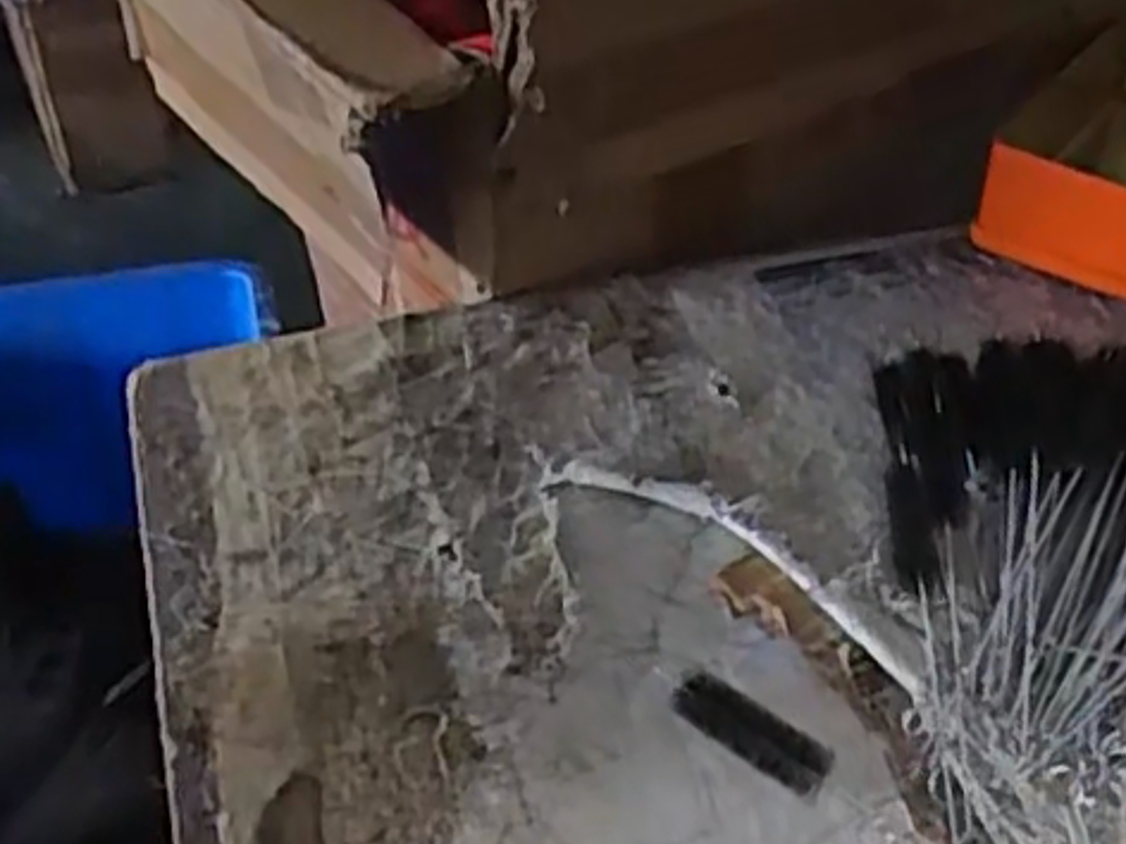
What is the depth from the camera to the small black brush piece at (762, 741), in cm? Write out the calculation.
Edge pixels: (678, 685), (824, 779)
Real size across the line of sight ≈ 6.3 cm
Size in the image = √((824 - 678)² + (779 - 685)²) = 174 px
Focal length ≈ 1350 px
Distance from the camera = focal length × real size / size in the image = 1350 × 6.3 / 174 = 48.9 cm
